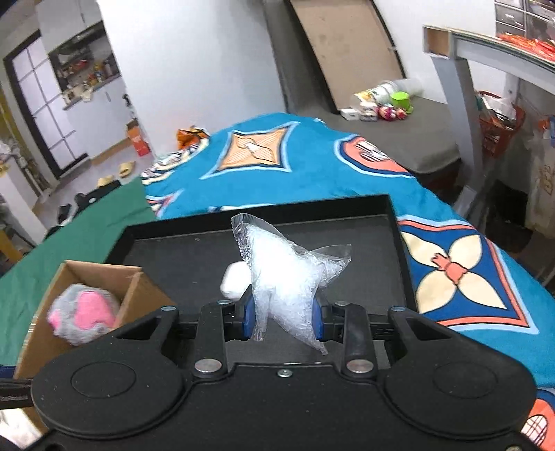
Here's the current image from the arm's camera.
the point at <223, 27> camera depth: 112 cm
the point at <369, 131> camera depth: 55 cm
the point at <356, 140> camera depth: 46 cm
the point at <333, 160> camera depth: 42 cm
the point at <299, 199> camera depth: 38 cm
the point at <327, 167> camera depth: 41 cm
